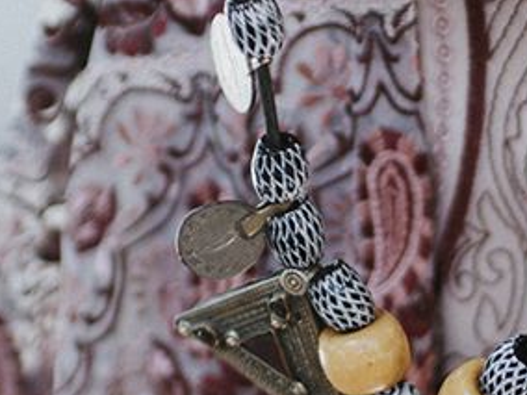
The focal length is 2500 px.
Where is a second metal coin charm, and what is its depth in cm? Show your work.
Pixel: (223, 238)
Edge pixels: (180, 256), (286, 208)
Apparent size = sqrt((286 - 180)^2 + (256 - 208)^2) = 116 px
Real size: about 2.7 cm
Distance = focal length * real size / apparent size = 2500 * 2.7 / 116 = 58.2 cm
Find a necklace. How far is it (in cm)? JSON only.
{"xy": [481, 394], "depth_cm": 56.4}
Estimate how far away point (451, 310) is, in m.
0.630
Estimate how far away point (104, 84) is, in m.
0.630
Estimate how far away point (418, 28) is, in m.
0.618
